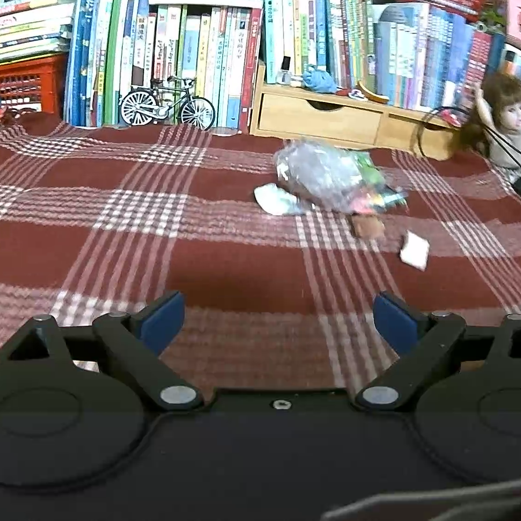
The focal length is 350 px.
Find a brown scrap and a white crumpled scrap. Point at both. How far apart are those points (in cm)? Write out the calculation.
Brown scrap: pixel (369, 225), depth ≈ 36.6 cm
White crumpled scrap: pixel (272, 200), depth ≈ 37.9 cm
Difference across the image ≈ 10.9 cm
Depth difference = 37.9 - 36.6 = 1.3 cm
Distance = √(difference across the image² + depth difference²) = √(10.9² + 1.3²) = 11.0 cm
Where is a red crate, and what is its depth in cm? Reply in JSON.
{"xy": [13, 82], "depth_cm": 46.4}
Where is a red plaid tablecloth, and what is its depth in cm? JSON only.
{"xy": [99, 253], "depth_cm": 27.2}
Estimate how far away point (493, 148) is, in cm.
59.9
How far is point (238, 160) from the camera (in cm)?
48.9
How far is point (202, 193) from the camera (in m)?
0.388
